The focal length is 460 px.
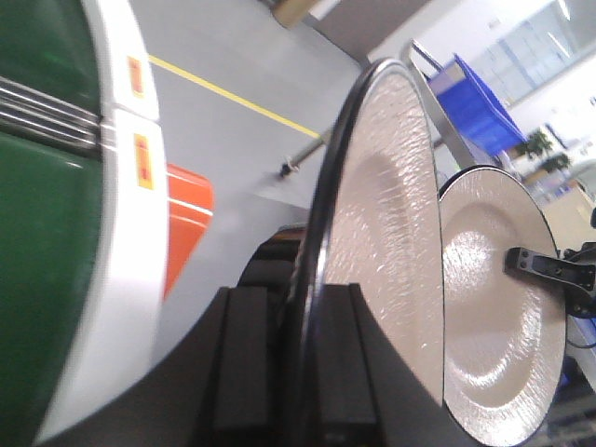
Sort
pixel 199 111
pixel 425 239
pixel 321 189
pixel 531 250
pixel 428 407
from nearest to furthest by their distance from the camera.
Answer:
pixel 428 407
pixel 321 189
pixel 425 239
pixel 531 250
pixel 199 111

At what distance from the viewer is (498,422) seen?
0.35 m

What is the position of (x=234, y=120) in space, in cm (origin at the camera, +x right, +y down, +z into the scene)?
(-28.7, -46.8, 258.2)

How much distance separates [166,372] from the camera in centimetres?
8.0

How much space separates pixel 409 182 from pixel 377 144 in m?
0.04

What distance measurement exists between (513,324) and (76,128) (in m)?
0.49

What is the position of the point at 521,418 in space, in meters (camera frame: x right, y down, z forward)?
(0.185, 0.167, 0.361)

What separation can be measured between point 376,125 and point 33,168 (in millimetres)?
393

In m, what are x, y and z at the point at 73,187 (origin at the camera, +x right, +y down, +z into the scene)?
(-0.217, -0.017, 0.474)

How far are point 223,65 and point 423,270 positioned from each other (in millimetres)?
2803

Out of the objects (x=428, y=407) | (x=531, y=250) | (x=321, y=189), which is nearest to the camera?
(x=428, y=407)

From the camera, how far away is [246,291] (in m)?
0.11

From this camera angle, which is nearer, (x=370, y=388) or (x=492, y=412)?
(x=370, y=388)

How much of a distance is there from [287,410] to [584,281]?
16.54 inches

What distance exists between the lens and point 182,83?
2393 millimetres

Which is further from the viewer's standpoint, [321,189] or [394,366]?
[321,189]

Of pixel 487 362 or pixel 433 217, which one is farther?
pixel 487 362

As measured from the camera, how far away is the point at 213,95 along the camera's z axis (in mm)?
2564

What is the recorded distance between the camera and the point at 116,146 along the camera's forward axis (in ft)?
1.76

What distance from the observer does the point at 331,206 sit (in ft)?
0.35

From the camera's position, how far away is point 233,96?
8.937 ft

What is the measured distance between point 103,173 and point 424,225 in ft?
1.28

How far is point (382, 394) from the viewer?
0.247ft
